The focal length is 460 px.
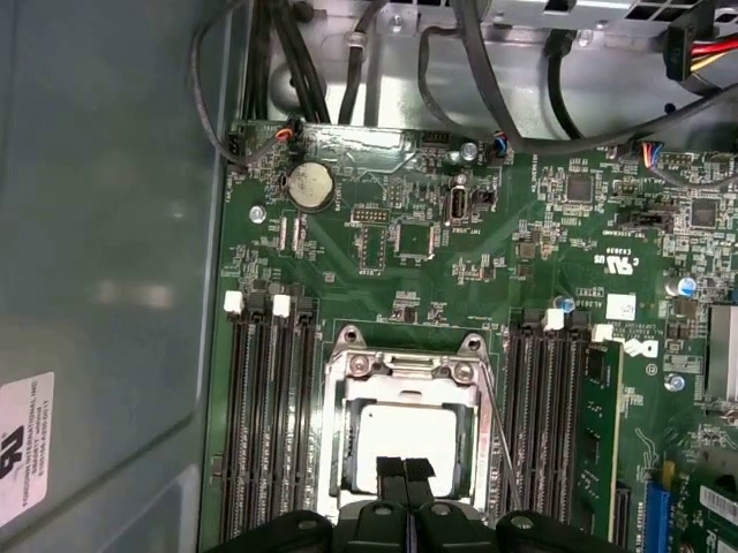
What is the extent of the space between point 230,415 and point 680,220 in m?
0.224

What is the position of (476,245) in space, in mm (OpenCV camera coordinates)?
(49, -17, 208)

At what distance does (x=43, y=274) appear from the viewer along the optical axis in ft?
0.334

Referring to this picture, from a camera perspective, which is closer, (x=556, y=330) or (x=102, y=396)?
(x=102, y=396)

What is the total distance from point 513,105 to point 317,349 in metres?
0.152

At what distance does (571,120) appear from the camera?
21.1 centimetres

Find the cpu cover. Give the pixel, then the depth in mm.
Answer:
[406, 366], 201 mm

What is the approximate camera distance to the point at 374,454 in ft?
0.646

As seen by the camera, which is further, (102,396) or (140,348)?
(140,348)

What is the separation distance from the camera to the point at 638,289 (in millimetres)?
207

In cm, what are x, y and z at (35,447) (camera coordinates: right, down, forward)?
(-7.6, 3.7, 10.2)

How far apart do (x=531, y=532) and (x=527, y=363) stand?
113 millimetres

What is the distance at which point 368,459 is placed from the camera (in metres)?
0.197

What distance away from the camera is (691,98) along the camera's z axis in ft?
0.729

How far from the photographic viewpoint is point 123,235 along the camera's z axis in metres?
0.134

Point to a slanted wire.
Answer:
[507,459]

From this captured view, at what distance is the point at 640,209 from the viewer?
0.208 m

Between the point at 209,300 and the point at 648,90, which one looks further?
the point at 648,90
